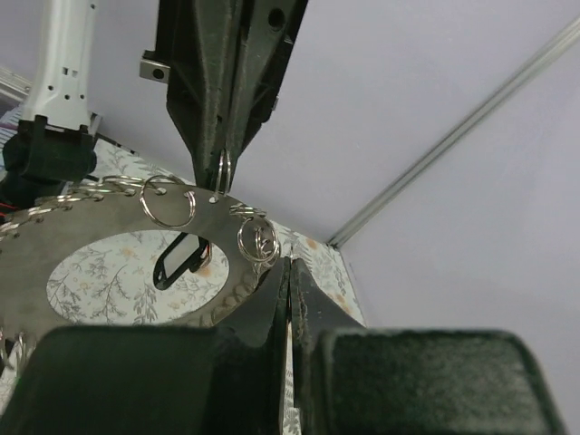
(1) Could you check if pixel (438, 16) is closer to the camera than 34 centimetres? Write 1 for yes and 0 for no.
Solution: 0
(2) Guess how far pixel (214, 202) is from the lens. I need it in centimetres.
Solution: approx. 15.1 centimetres
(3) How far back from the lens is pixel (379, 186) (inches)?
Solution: approx. 40.0 inches
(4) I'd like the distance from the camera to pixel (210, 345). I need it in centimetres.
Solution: approx. 3.3 centimetres
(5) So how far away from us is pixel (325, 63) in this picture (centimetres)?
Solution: approx. 75.2 centimetres
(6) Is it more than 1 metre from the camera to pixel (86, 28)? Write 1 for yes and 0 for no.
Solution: 0
